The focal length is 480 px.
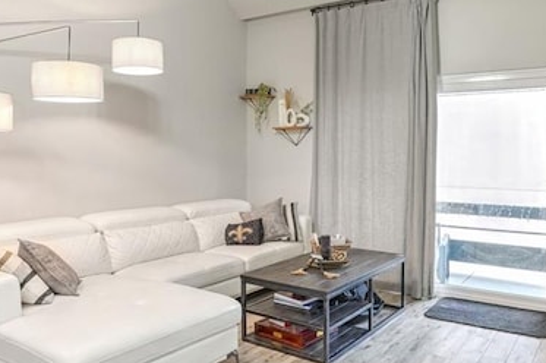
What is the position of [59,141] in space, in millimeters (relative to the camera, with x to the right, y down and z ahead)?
(-1630, -315, 3906)

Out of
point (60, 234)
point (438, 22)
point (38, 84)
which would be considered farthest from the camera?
point (438, 22)

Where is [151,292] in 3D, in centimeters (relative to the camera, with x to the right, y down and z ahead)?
(-70, 64, 293)

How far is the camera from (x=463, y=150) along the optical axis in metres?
4.16

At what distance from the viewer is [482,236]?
4.11 meters

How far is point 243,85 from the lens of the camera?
551 cm

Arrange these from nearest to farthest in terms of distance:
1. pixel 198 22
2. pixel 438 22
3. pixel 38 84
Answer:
pixel 38 84
pixel 438 22
pixel 198 22

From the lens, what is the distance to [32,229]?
3.42 metres

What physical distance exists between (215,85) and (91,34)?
1.41 metres

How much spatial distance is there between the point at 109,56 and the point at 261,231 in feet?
6.55

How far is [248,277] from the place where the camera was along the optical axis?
3.30 metres

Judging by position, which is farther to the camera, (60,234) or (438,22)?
(438,22)

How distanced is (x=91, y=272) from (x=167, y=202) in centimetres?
132

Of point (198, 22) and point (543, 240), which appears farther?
point (198, 22)

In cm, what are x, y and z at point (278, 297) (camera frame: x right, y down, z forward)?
(5, 82, 345)

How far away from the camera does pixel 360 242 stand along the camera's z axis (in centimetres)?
461

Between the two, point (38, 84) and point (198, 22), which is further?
point (198, 22)

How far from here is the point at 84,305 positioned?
2.73 meters

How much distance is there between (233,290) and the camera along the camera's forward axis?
3.97 meters

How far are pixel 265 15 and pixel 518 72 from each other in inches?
106

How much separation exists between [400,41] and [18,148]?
3.22 metres

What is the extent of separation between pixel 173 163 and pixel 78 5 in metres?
1.57

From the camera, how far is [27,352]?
7.53ft
